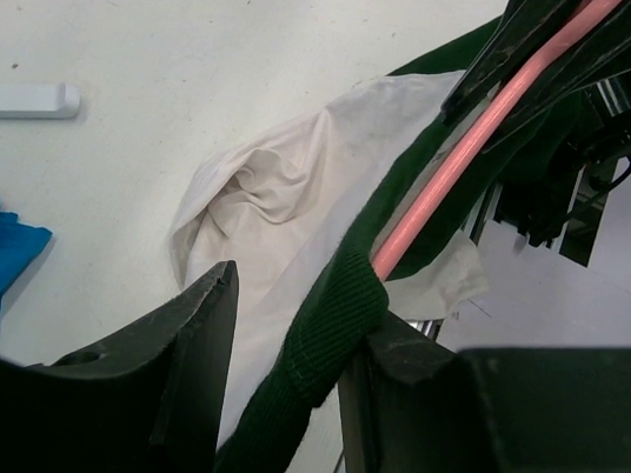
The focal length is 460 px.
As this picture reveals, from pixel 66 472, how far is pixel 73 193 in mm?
463

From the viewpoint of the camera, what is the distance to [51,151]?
463mm

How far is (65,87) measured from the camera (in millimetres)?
446

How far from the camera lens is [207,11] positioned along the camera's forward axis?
0.523 metres

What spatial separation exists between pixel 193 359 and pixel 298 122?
0.427 meters

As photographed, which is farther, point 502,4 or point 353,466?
point 502,4

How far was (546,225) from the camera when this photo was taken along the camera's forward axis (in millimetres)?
499

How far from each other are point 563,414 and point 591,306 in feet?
1.777

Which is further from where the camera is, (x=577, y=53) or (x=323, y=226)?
(x=323, y=226)

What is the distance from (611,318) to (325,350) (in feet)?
1.672

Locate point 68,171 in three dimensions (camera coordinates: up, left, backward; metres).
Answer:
(0.067, 0.252, -0.460)

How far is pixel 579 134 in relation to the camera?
1.372ft

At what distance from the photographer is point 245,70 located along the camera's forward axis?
51.1 centimetres

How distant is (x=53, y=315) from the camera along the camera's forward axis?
0.427m

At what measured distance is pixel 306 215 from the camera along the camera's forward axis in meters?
0.474

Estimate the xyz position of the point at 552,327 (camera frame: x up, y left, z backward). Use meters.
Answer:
(-0.094, -0.244, -0.483)

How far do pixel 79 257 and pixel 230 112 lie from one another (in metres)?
0.214

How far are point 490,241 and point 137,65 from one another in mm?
429

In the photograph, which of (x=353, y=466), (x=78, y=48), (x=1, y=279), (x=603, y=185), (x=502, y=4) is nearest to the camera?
(x=353, y=466)

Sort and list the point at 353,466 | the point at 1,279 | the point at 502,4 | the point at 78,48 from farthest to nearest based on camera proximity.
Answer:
the point at 502,4, the point at 78,48, the point at 1,279, the point at 353,466

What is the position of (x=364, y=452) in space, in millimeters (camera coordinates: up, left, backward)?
(-36, -8, -77)

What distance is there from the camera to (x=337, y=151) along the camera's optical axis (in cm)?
49.2

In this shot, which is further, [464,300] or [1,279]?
[464,300]
